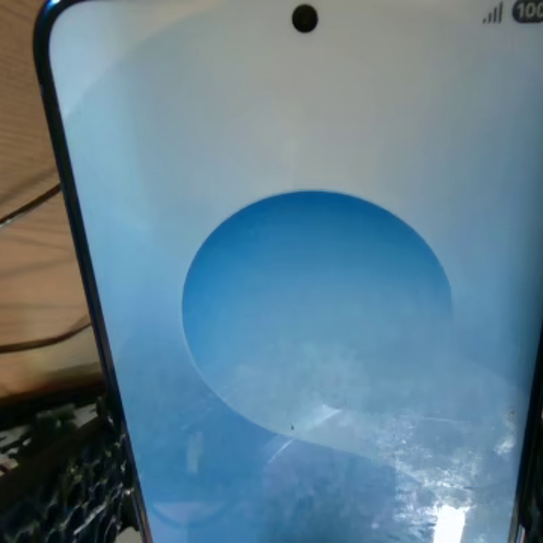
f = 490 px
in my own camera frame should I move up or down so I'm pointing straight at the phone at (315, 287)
up
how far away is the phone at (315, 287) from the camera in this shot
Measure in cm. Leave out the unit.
8.0
